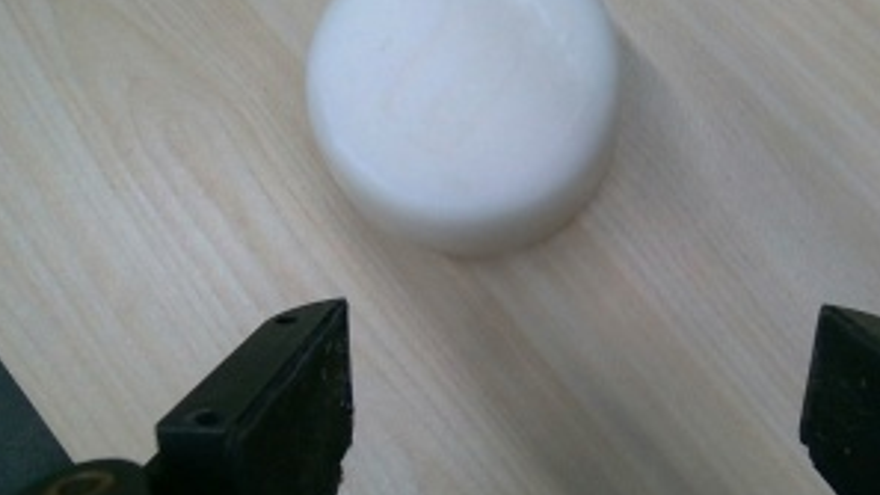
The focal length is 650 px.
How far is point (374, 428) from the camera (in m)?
0.154
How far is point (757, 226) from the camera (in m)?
0.154
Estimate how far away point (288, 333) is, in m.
0.085
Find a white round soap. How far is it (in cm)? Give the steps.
Position in the image: (466, 60)
Edges: (309, 94), (614, 94)
Apparent span = 614 - 309 = 305 px
Real span ~ 6.0 cm
Distance from the camera = focal length * real span / apparent span = 650 * 6.0 / 305 = 12.8 cm
